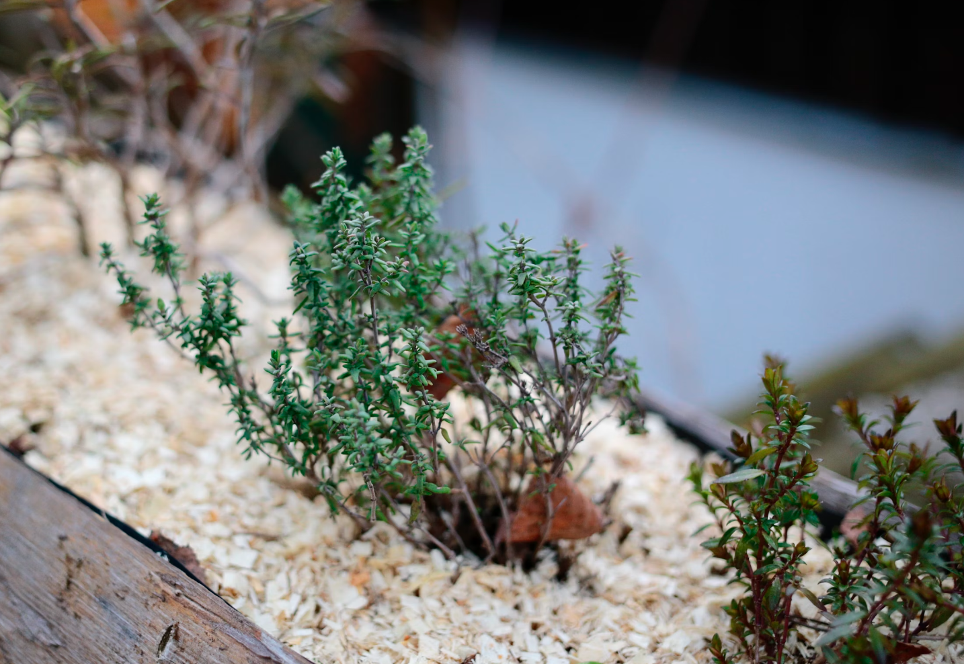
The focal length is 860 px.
Input: Depth reading at pixel (x=222, y=447)? Use centimetres. Use a full sentence.
Output: The camera is separated from pixel (x=222, y=447) by 40.9 centimeters.
Input: Depth reading at pixel (x=625, y=469)? Use centimetres. Use a full sentence.
Output: The camera is separated from pixel (x=625, y=469) by 44.1 centimeters.
Input: Depth reading at the small green shrub near (x=406, y=355)? Use centimetres. Use a full sentence.
Output: The camera is separated from the small green shrub near (x=406, y=355) by 32.7 centimeters.
Input: Depth reading at pixel (x=313, y=550)? Use centimetres. Use a full sentence.
Output: The camera is separated from pixel (x=313, y=550) by 35.9 centimeters.
Input: Depth reading at pixel (x=161, y=441)? Use centimetres. Use a full sentence.
Output: The camera is separated from pixel (x=161, y=441) by 40.5 centimeters.
